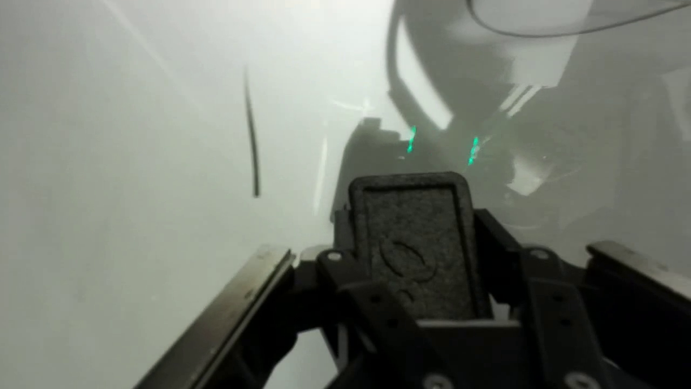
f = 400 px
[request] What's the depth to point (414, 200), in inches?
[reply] 6.1
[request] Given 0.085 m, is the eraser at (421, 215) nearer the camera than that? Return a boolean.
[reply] False
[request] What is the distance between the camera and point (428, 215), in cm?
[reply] 15.4
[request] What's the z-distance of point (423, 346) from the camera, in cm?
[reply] 7.8
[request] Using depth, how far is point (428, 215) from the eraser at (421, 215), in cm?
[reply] 0.3
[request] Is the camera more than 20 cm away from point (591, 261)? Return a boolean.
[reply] False
